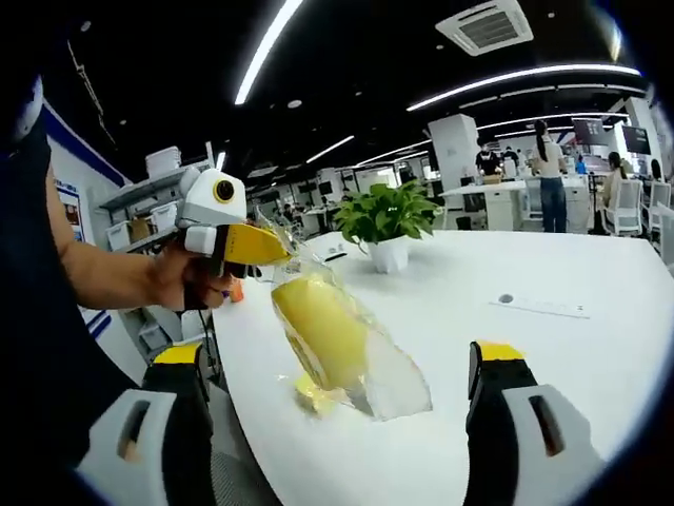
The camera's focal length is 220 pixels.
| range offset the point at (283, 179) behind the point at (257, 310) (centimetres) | 537.4 |
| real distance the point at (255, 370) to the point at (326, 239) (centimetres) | 130.2 |
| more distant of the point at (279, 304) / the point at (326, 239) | point at (326, 239) |
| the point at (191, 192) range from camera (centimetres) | 18.8 |
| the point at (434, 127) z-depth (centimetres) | 488.7 |
